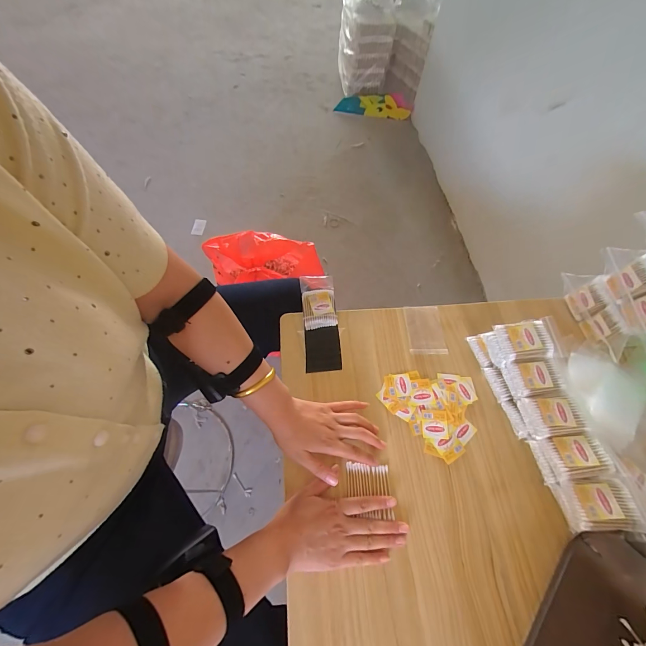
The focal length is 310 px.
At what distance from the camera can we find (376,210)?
4.795 ft

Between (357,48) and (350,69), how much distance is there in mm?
123

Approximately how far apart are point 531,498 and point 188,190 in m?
1.575

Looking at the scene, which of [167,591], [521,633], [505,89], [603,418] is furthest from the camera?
[505,89]

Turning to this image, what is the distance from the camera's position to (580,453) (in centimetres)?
42.2

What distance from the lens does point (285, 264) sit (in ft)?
3.510

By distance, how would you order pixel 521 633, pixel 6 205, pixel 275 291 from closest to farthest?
pixel 6 205 < pixel 521 633 < pixel 275 291

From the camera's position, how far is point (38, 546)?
0.181 m

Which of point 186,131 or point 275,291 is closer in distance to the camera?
point 275,291

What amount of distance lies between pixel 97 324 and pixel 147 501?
0.342 meters

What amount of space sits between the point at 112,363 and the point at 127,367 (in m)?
0.019

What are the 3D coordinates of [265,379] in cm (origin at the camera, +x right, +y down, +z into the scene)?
(-7.6, 7.5, 41.1)

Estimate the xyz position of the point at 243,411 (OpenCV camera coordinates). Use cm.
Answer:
(-25.6, 28.7, 101.0)

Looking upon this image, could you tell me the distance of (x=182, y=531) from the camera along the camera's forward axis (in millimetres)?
435

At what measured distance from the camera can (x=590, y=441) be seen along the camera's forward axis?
0.432m

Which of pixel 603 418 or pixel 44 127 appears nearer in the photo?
pixel 44 127

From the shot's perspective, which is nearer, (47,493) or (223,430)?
(47,493)

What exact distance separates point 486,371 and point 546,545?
24.6cm

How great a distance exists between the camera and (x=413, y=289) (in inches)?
50.34

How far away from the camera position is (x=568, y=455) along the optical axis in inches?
16.57

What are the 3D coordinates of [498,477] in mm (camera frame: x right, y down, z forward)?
(266, 235, 474)

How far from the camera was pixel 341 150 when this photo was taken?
1630 mm

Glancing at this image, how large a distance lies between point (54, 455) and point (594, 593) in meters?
0.611
